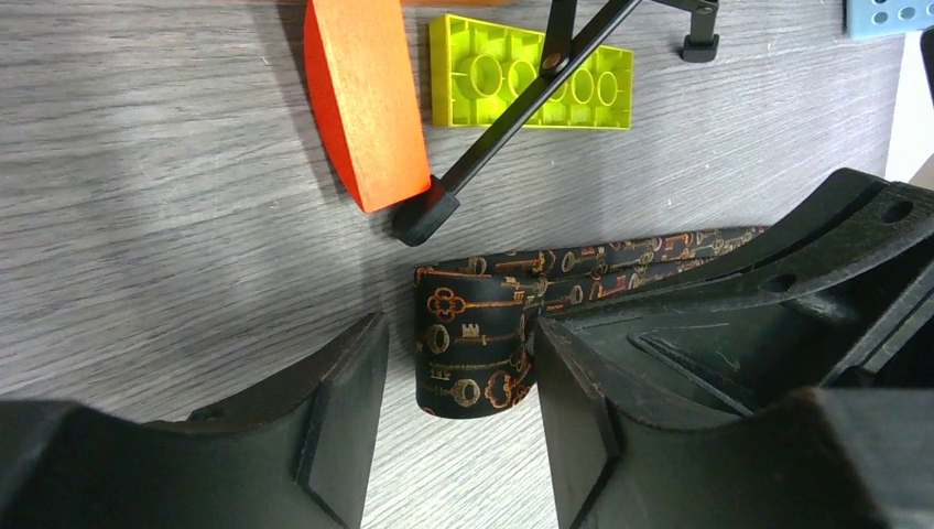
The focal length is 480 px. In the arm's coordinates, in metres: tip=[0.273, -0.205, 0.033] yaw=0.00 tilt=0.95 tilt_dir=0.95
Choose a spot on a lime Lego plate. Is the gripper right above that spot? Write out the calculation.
Lime Lego plate: pixel (485, 54)
Going straight down, the gripper lands at: (456, 324)
Gap right in the picture ~ 0.015 m
Gap up in the picture ~ 0.084 m
Picture right, in the arm's axes = (cos(yaw), sin(yaw)) = (cos(0.00), sin(0.00)) = (1.000, 0.000)
Picture up, in the arm's axes = (-sin(yaw), cos(yaw)) = (0.000, 1.000)
Move = gap right * picture right + gap up * picture up = 0.015 * (1.000, 0.000) + 0.084 * (0.000, 1.000) = (0.015, 0.084) m
Goal = tip + move = (0.273, -0.205) + (0.015, 0.084) = (0.288, -0.121) m
Distance to move = sqrt(0.015**2 + 0.084**2) = 0.085 m
Lined up (within 0.02 m)? 0.085 >= 0.02, so no
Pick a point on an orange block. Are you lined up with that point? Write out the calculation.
Orange block: pixel (358, 66)
Going straight down, the gripper lands at: (456, 324)
Gap right in the picture ~ -0.031 m
Gap up in the picture ~ 0.072 m
Picture right, in the arm's axes = (cos(yaw), sin(yaw)) = (cos(0.00), sin(0.00)) = (1.000, 0.000)
Picture up, in the arm's axes = (-sin(yaw), cos(yaw)) = (0.000, 1.000)
Move = gap right * picture right + gap up * picture up = -0.031 * (1.000, 0.000) + 0.072 * (0.000, 1.000) = (-0.031, 0.072) m
Goal = tip + move = (0.273, -0.205) + (-0.031, 0.072) = (0.242, -0.133) m
Distance to move = sqrt((-0.031)**2 + 0.072**2) = 0.078 m
Lined up (within 0.02 m)? 0.078 >= 0.02, so no
